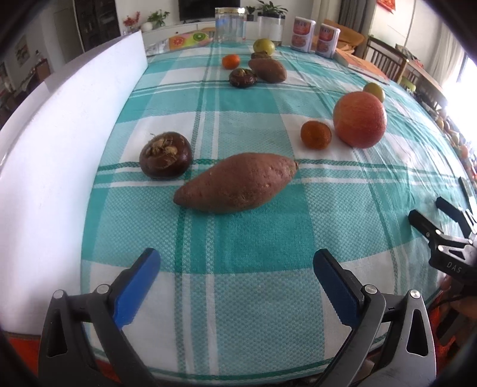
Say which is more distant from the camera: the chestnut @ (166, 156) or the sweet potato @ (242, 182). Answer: The chestnut
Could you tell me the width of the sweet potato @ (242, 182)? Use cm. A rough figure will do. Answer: 4 centimetres
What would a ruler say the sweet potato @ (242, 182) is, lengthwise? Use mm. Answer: 88 millimetres
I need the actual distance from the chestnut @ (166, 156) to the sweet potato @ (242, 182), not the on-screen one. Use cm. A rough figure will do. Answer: 7 centimetres
